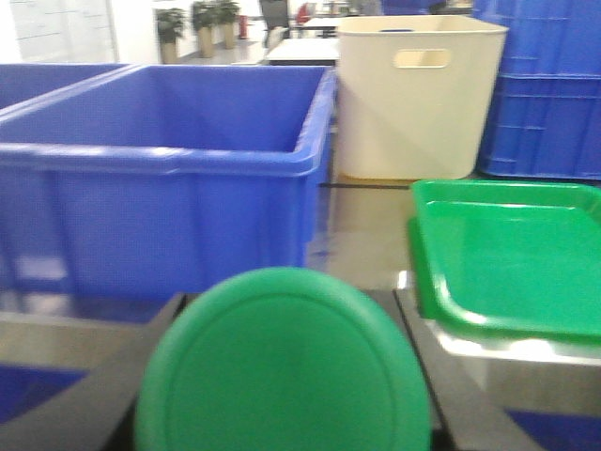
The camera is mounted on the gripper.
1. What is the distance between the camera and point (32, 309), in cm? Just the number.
42.5
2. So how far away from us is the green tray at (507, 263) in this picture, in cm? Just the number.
52.3
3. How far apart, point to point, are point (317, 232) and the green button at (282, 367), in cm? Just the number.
52.4
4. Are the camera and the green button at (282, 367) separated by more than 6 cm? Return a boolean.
True
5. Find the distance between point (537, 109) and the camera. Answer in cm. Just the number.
69.9
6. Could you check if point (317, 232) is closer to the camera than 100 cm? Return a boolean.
True
